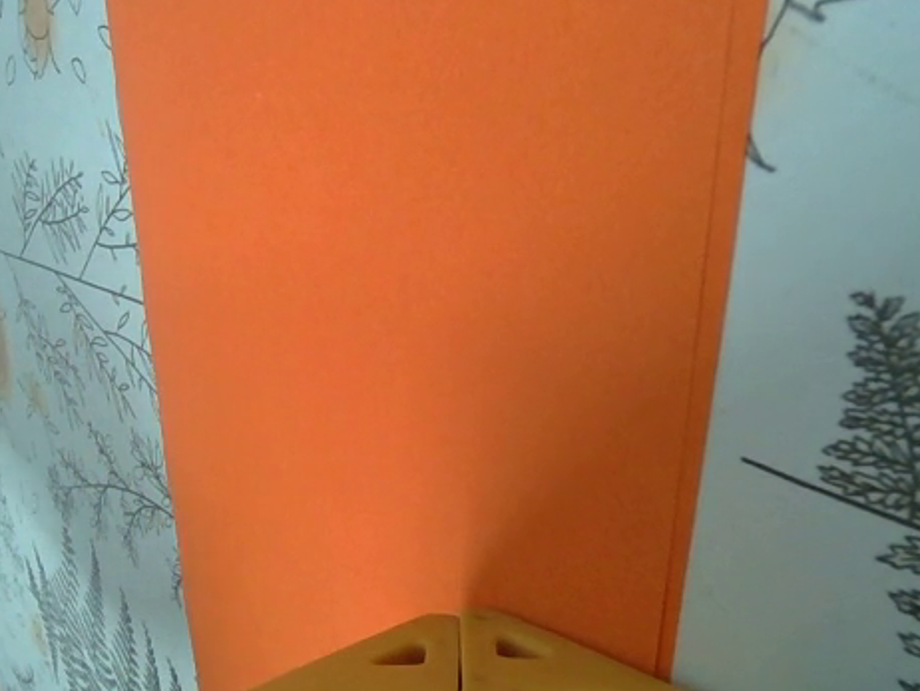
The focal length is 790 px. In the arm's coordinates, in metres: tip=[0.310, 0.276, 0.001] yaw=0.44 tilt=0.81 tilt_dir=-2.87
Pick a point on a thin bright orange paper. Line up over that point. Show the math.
Thin bright orange paper: at (439, 120)
Where the gripper would land: (473, 647)
Gap right in the picture ≈ -0.005 m
Gap up in the picture ≈ 0.061 m
Picture right, in the arm's axes = (cos(yaw), sin(yaw)) = (cos(0.44), sin(0.44)) = (0.905, 0.426)
Picture up, in the arm's axes = (-sin(yaw), cos(yaw)) = (-0.426, 0.905)
Move = gap right · picture right + gap up · picture up = -0.005 · (0.905, 0.426) + 0.061 · (-0.426, 0.905) = (-0.031, 0.053) m
Goal = tip + move = (0.310, 0.276) + (-0.031, 0.053) = (0.279, 0.329) m
Length of the move = √((-0.031)² + 0.053²) = 0.061 m
Lined up before moving (within 0.02 m)? 0.061 ≥ 0.02, so no
